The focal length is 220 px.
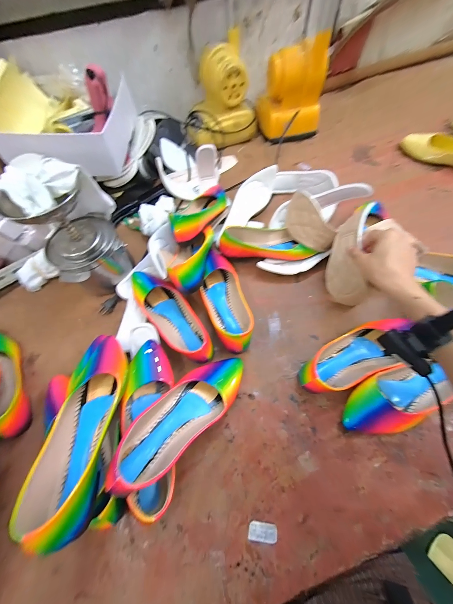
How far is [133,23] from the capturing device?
61.4 cm

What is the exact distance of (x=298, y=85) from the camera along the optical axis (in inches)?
25.88

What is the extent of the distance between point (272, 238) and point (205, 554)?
57.2cm

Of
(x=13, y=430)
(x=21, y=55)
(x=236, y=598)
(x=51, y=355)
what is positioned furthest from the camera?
(x=21, y=55)

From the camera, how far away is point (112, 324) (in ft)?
1.556

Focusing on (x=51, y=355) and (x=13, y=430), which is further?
(x=51, y=355)

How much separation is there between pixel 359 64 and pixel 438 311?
1.081 meters

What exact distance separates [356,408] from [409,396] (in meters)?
0.105

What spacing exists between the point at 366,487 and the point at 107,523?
37.3 centimetres

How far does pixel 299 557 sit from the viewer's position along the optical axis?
306 millimetres

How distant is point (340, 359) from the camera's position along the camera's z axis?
409 mm

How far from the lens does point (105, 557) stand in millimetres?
321

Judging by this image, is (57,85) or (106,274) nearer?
(106,274)

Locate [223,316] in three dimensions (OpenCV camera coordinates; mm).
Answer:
(-6, 30, 459)

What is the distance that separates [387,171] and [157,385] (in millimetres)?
888

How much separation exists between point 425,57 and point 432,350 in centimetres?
137.6

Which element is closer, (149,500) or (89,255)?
(149,500)

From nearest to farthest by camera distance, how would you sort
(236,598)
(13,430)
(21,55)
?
(236,598) < (13,430) < (21,55)

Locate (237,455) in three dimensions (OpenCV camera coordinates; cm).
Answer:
(1.8, 25.2, 36.2)

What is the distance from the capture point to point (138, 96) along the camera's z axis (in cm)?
73.3

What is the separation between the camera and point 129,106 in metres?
0.627

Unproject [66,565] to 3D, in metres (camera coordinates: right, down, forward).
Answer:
(-0.234, 0.387, 0.322)

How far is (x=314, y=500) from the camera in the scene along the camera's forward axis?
329mm
